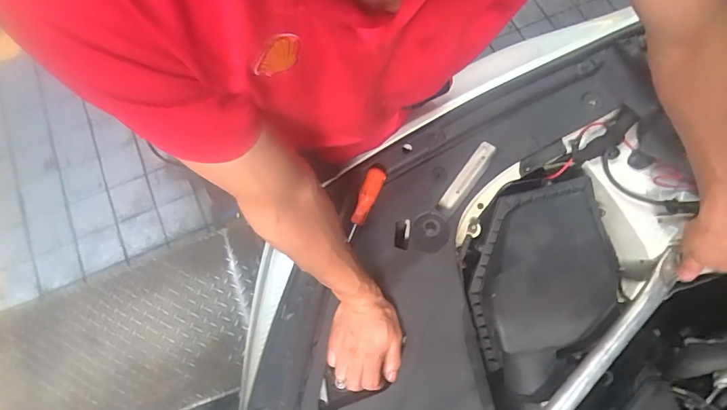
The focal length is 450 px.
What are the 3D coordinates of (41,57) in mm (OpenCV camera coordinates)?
(-181, -83, 251)

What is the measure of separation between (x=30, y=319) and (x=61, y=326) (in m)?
0.129

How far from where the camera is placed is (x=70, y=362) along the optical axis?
1.460 m

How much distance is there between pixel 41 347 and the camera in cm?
149.7

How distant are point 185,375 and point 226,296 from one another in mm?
265

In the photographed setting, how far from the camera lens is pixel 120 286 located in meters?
1.531

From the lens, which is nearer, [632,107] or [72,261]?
[632,107]

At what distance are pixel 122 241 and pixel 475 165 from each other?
1427 millimetres

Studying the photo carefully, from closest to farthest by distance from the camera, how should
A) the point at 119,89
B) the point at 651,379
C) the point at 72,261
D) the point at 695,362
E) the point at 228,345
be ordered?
the point at 119,89, the point at 651,379, the point at 695,362, the point at 228,345, the point at 72,261

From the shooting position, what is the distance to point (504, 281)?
0.665 m

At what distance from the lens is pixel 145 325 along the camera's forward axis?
1446 mm

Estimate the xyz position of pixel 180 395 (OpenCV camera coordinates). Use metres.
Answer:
(-0.561, 0.582, 1.365)

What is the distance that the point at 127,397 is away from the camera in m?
1.389

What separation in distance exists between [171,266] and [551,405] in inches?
49.90

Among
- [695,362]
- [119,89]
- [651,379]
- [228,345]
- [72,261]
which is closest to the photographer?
[119,89]

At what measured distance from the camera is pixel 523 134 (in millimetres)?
737

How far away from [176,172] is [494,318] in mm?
1436

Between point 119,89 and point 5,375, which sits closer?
point 119,89

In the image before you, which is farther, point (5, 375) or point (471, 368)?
point (5, 375)

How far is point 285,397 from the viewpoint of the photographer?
2.232 ft

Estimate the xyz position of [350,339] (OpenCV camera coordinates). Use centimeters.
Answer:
(-1.8, 19.7, 65.7)

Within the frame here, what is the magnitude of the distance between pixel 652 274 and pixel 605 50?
14.57 inches

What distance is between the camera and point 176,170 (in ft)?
5.656
